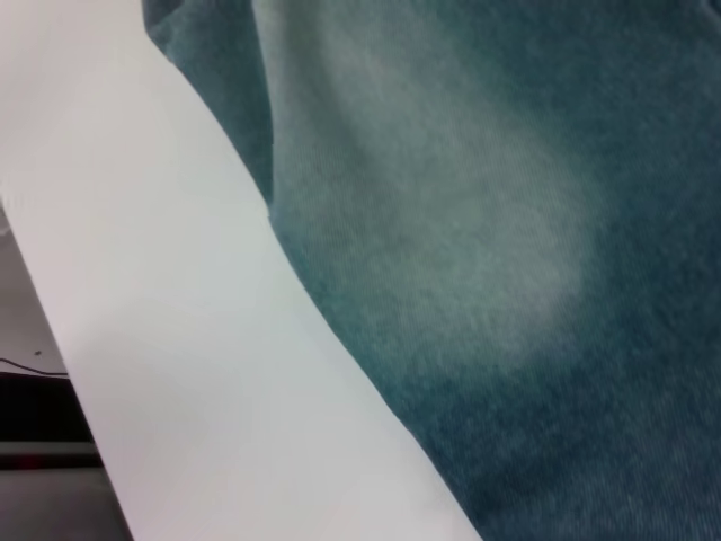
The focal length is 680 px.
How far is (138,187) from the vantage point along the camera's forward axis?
301mm

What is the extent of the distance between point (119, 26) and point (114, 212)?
0.093 metres

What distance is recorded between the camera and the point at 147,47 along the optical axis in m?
0.318

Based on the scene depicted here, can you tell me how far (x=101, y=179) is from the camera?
0.311 metres

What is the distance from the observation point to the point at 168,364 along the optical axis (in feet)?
0.898

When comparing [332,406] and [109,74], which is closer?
[332,406]

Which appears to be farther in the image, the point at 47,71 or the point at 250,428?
the point at 47,71

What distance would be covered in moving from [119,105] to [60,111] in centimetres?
3.8

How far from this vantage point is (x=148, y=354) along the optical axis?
0.916 feet

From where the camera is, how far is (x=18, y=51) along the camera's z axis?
1.168 feet

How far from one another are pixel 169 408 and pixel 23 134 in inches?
6.67

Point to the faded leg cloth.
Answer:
(474, 224)

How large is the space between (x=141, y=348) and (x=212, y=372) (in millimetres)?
38

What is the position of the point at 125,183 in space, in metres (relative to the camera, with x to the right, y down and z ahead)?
(-0.108, -0.040, 0.305)

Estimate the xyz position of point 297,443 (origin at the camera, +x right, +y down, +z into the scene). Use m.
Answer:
(-0.025, 0.060, 0.242)

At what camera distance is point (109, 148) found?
0.314m

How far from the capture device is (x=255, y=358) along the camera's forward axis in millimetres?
257
